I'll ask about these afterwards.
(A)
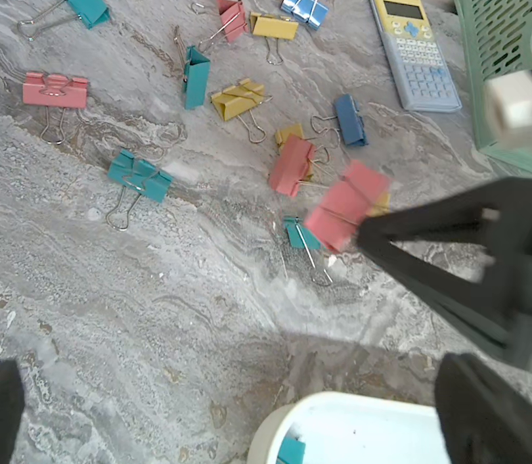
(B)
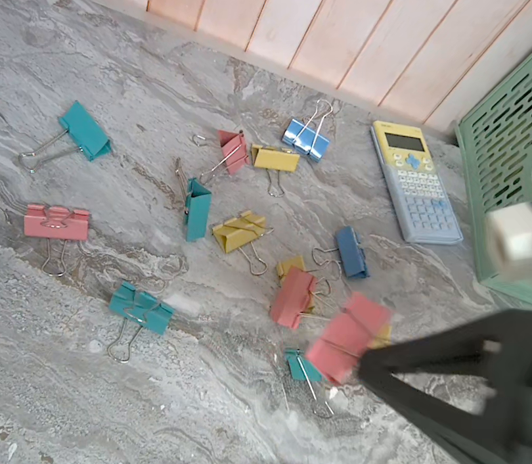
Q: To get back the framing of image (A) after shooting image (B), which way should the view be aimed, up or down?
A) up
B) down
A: B
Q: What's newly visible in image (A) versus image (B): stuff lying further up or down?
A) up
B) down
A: B
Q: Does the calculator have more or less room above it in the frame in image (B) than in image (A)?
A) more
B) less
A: A
